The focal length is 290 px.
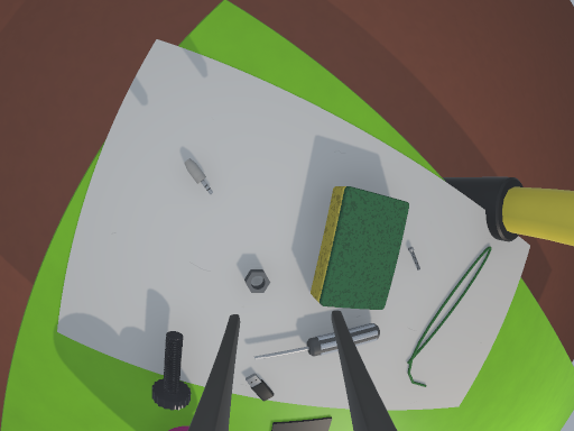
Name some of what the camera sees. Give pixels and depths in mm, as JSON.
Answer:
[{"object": "plug", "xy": [196, 174], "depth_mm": 231}, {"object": "bolt", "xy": [172, 377], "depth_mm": 224}, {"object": "nut", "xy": [261, 285], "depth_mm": 258}, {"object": "screwdriver", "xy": [329, 341], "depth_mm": 268}, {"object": "sponge", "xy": [359, 249], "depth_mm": 250}]

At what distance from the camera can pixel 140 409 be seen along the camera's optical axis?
0.801 feet

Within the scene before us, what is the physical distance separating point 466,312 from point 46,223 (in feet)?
4.138

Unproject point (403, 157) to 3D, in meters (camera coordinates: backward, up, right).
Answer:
(-0.289, 0.061, 0.122)

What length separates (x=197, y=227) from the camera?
9.64 inches

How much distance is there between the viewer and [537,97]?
1.453 meters

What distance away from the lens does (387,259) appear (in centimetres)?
25.8

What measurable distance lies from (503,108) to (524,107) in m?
0.283

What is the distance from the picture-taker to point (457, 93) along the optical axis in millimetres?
1237

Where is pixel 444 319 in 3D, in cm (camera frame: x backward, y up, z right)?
(-32.5, -13.3, 20.2)

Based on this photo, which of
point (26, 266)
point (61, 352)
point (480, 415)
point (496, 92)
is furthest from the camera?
point (496, 92)

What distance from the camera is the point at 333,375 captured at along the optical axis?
11.57 inches

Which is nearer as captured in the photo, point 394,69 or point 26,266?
point 26,266

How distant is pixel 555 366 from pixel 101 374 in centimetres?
100.7

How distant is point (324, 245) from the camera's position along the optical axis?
0.264m

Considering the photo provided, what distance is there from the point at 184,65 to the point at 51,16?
124.5cm

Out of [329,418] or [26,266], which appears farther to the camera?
[26,266]

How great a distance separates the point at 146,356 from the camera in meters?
0.242
